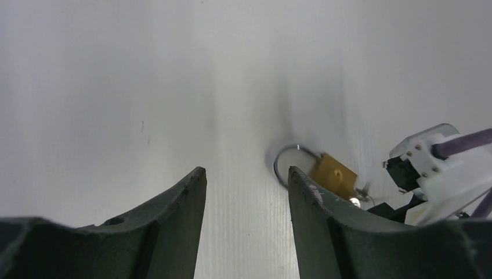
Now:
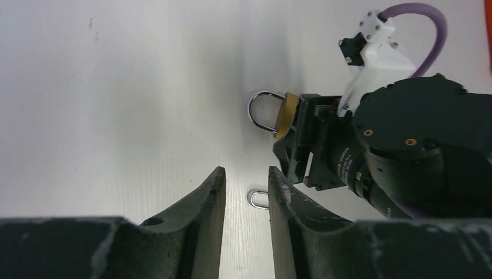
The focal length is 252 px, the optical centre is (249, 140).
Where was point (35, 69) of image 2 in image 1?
[94, 181]
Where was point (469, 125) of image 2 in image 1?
moved
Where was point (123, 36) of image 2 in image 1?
[175, 135]
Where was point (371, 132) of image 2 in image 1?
moved
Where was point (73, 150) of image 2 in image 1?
hidden
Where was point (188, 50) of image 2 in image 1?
[243, 142]
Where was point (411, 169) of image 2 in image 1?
moved
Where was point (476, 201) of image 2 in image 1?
moved
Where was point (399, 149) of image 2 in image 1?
moved
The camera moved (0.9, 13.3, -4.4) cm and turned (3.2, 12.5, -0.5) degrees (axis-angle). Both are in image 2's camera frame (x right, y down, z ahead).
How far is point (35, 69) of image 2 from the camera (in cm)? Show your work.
In image 1: (94, 181)
Lens distortion: small
Without the rotation = (94, 181) rotated by (-3.2, -12.5, 0.5) degrees = (2, 203)
Shift in y = 203 - 69 = 134 px
Pixels from centre = 203 - 140 = 63 px
Depth = (focal length * move down - pixels from centre * move ahead) / shift = (252 * 13.3 - 63 * (-4.4)) / 134 = (3351.6 - (-277.2)) / 134 = 3628.8 / 134 = 27.1 cm
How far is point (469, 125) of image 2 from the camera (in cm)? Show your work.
In image 1: it moved, so can't triangulate
Depth by eye ~ 11.2 cm
